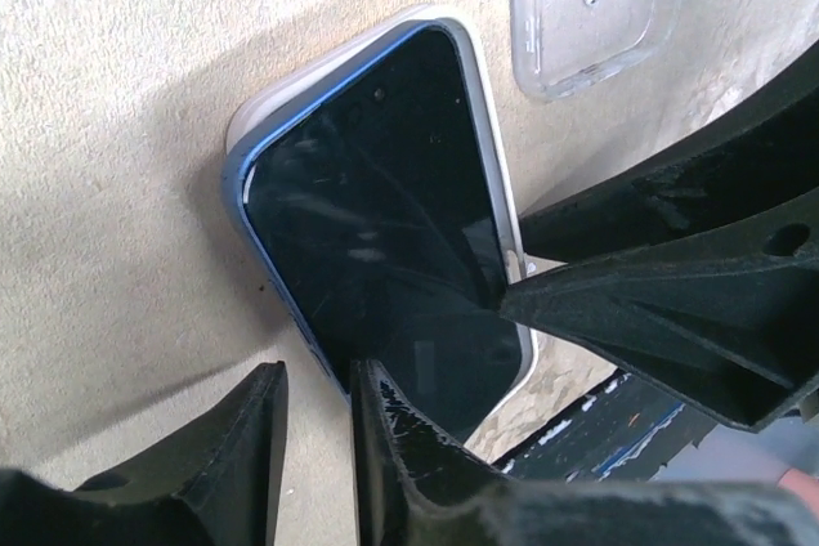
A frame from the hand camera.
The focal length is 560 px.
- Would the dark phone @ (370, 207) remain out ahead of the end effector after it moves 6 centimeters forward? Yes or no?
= no
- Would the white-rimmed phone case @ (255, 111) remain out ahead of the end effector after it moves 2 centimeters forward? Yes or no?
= yes
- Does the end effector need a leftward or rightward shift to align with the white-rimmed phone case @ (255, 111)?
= left
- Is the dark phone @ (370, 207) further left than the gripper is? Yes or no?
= no
